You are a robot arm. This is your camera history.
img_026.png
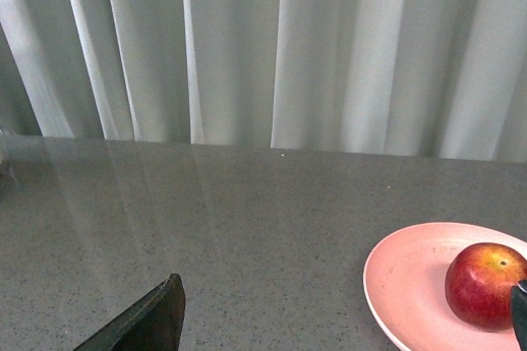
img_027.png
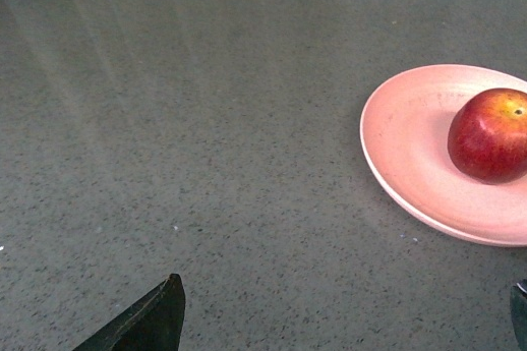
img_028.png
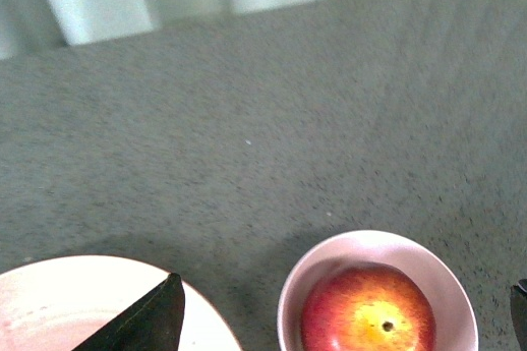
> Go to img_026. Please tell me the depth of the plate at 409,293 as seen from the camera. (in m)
About 0.425 meters
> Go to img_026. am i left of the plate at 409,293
Yes
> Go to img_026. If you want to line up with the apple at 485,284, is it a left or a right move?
Right
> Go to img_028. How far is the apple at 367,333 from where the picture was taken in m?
About 0.209 meters
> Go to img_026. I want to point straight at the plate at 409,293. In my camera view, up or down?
Down
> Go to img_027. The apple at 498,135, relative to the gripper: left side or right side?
Right
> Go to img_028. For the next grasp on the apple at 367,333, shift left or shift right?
Right
